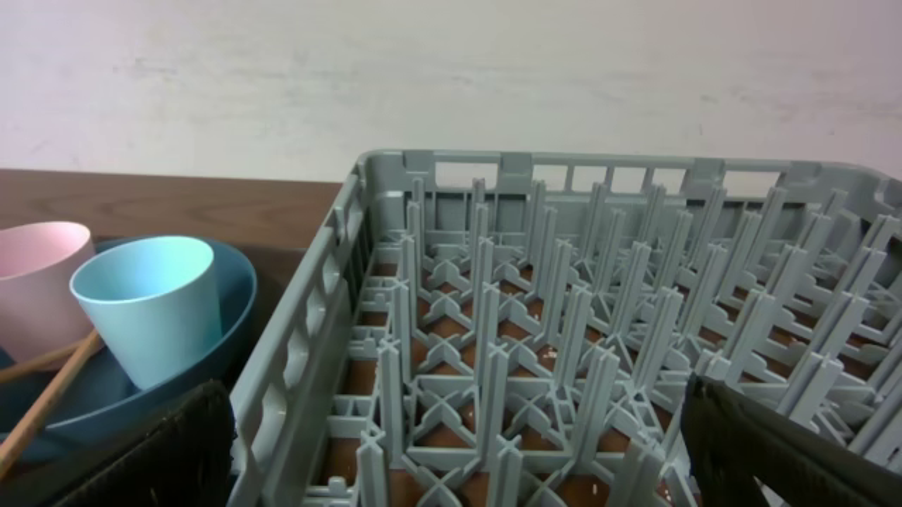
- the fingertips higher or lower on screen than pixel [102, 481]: higher
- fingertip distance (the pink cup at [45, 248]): 13.8 inches
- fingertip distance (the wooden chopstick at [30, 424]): 9.3 inches
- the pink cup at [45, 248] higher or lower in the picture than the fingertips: higher
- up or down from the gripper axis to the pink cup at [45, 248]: down
